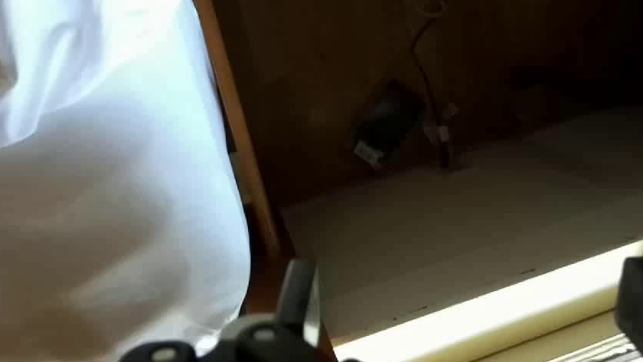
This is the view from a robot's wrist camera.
the spot at pixel column 81, row 69 depth from viewpoint ... 15.1 in.
depth at the spot at pixel column 608, row 295 ... 26.5 in.
3D dist the spot at pixel column 96, row 246 to the spot at pixel column 81, row 69 ... 5.2 in.
farther one between the spot at pixel column 609, row 200 and the spot at pixel column 96, row 246 ... The spot at pixel column 609, row 200.
spatial distance the spot at pixel column 217, row 236 to the spot at pixel column 608, row 295 ... 19.5 in.
